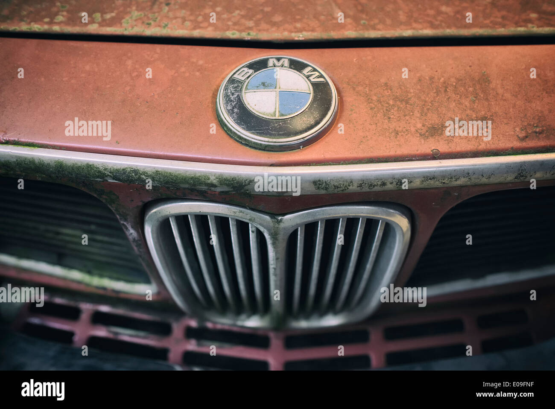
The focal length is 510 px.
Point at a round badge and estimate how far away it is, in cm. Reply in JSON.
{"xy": [277, 103], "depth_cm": 34.2}
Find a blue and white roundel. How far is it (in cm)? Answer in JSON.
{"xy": [277, 93], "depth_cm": 34.4}
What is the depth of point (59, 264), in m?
0.468
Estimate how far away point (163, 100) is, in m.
0.359
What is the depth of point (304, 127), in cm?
33.9
